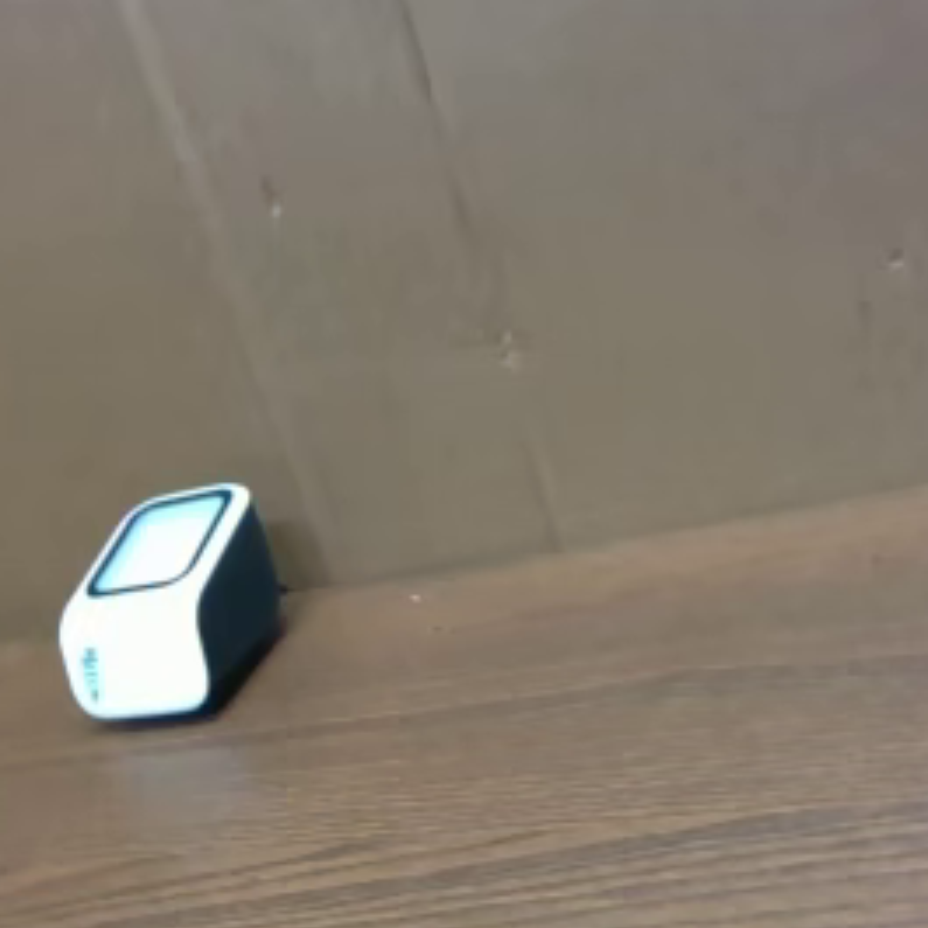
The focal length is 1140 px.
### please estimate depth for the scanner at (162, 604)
Approximately 582 mm

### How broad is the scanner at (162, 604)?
Approximately 124 mm

